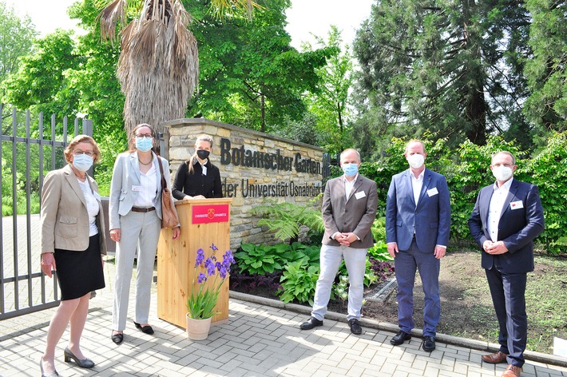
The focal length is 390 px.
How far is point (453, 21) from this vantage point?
58.1 ft

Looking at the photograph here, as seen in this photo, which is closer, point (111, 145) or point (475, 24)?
point (475, 24)

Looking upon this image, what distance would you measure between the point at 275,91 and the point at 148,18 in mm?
11433

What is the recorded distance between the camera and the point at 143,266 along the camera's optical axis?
430 centimetres

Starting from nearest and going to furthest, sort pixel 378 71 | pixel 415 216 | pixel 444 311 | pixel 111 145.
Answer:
pixel 415 216, pixel 444 311, pixel 378 71, pixel 111 145

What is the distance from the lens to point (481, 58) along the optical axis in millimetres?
17156

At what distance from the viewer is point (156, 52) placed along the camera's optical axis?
27.0 ft

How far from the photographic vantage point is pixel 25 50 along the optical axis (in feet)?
101

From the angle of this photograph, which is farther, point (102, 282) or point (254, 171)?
point (254, 171)

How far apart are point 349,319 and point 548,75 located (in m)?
14.6

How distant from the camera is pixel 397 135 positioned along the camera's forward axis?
723 inches

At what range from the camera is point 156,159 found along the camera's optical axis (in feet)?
14.5

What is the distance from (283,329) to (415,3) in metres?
19.1

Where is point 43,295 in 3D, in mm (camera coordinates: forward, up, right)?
(4777, -1308, -2944)

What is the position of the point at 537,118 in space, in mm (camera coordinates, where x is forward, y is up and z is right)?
(14352, 2575, 9345)

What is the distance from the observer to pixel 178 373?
11.3 feet

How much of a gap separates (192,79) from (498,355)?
7.80 meters

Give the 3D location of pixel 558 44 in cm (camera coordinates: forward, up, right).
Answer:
(1366, 506, 965)

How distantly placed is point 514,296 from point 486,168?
254 inches

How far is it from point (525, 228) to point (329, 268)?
6.89 ft

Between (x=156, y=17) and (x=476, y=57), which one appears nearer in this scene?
(x=156, y=17)

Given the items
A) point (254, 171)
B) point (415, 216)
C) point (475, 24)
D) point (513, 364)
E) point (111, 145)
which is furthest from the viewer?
point (111, 145)

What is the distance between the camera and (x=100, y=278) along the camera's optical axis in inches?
140
